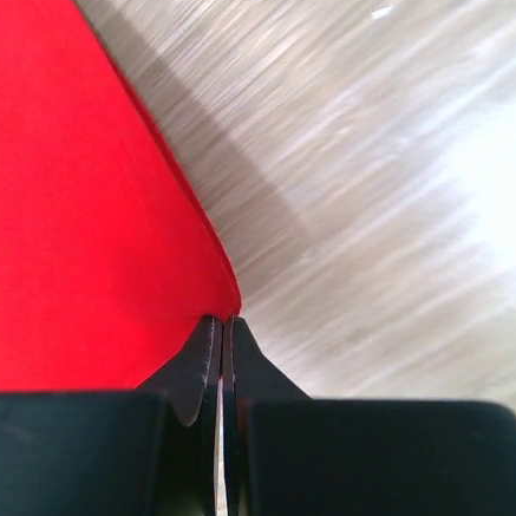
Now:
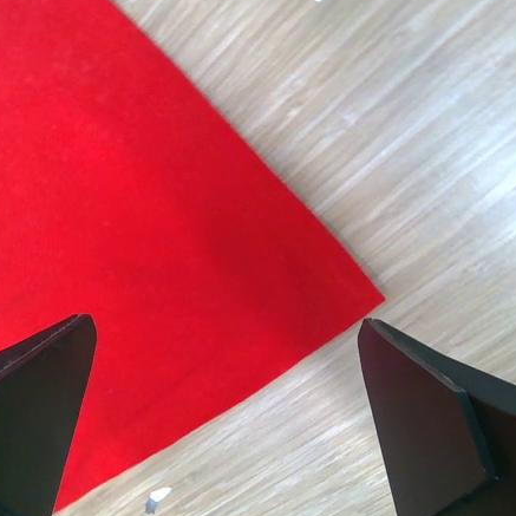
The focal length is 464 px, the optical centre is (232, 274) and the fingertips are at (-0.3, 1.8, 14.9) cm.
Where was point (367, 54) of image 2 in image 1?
[429, 77]
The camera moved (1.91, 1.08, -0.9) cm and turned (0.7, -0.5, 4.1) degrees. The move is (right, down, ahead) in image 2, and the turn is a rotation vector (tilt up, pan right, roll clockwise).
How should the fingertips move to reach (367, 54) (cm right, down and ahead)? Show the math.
Match in image 1: (429, 77)
Lens distortion: small
Corrected for the turn = (429, 77) rotated by (-0.7, 0.5, -4.1) degrees = (418, 69)
Shift in x = 418 - 367 = 51 px
Pixels from centre = 418 - 232 = 186 px
Depth = (focal length * move right - pixels from centre * move ahead) / shift = (464 * 1.91 - 186 * (-0.9)) / 51 = (886.24 - (-167.4)) / 51 = 1053.64 / 51 = 20.7 cm
Right of the camera ~ 6.1 cm
Down from the camera ~ -9.9 cm
Offset = (right, down, depth) - fingertips = (6.1, -9.9, 20.7) - (-0.3, 1.8, 14.9) = (6.4, -11.7, 5.8) cm
Between the fingers? no
